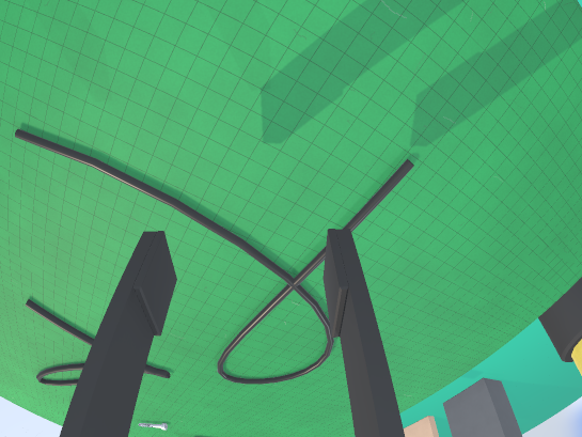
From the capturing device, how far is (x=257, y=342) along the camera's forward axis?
7.54 inches

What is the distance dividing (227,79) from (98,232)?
3.72 inches

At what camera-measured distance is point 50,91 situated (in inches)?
4.00

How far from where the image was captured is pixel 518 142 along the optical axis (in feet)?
0.40

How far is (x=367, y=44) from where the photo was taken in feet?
0.33

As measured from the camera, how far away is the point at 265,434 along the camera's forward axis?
0.963 feet

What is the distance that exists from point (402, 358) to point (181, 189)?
182 millimetres

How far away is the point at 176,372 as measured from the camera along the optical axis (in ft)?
0.70

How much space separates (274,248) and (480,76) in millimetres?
112

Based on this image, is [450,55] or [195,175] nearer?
[450,55]

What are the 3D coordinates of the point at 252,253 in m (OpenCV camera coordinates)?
(-0.017, 0.015, 0.145)

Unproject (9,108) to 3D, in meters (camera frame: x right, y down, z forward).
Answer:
(-0.120, -0.046, 0.103)

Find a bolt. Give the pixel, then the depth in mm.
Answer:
(147, 424), 279 mm

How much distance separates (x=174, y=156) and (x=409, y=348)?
7.30 inches

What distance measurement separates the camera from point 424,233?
0.484 ft

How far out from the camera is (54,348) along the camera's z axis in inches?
8.09
